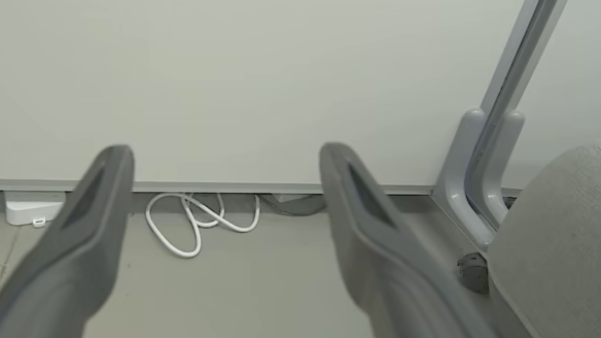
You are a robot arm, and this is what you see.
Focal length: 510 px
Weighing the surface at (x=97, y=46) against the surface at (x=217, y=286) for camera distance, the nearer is the surface at (x=97, y=46).
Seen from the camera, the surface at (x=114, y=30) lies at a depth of 64.2 centimetres.
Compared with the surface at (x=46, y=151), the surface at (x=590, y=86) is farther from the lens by 20.0 centimetres.
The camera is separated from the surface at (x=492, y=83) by 86.4 centimetres.
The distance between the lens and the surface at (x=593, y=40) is 86.0 centimetres.
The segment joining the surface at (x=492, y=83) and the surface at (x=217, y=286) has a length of 55.6 centimetres.
